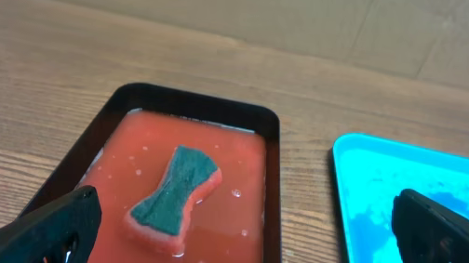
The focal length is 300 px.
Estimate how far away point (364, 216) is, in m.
0.31
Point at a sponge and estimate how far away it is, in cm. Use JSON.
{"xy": [156, 221], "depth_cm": 23.1}
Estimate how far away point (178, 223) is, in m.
0.24
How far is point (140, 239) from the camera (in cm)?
23.1
